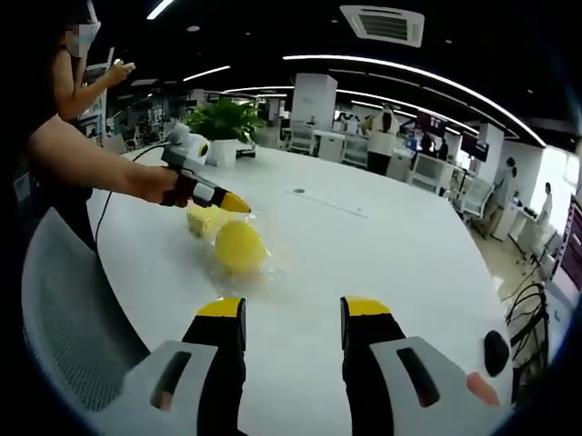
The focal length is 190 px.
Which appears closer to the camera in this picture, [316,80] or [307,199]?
[307,199]

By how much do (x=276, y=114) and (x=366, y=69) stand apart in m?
2.922

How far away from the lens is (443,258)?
37.9 cm

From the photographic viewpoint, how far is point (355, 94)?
16.397 ft

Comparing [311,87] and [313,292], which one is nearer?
[313,292]

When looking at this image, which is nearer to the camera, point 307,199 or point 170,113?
point 307,199

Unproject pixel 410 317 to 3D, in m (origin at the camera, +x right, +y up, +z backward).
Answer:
(0.195, -0.171, -0.239)

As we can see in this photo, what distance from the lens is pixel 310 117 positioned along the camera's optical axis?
5.051 metres

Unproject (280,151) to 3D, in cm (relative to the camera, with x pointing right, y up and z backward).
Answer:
(-7.9, 42.6, -125.1)

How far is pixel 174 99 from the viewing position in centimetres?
451.1

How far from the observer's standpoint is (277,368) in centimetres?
17.3

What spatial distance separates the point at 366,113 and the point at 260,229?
20.624 feet

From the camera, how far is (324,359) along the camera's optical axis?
7.38 inches

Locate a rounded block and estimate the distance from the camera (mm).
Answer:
(239, 248), 286 mm

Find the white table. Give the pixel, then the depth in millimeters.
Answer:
(382, 235), 455 millimeters

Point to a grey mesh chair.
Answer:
(64, 317)

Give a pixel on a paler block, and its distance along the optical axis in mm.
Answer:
(202,221), 364 mm

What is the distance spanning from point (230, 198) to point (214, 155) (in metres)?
0.632

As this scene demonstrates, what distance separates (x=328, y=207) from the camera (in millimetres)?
566

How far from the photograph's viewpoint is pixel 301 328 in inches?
9.01

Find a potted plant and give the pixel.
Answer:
[224,118]

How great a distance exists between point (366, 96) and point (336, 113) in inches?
46.01
